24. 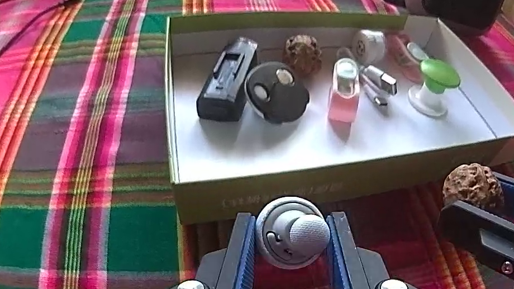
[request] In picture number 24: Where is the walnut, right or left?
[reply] right
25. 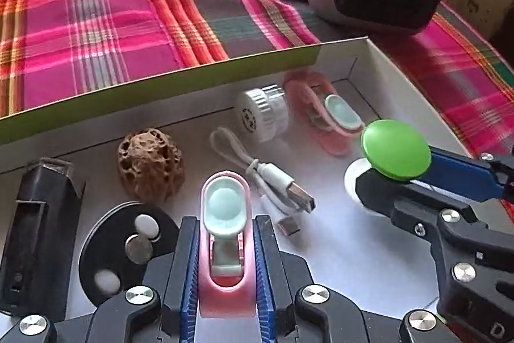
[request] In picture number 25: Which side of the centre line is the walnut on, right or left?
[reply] left
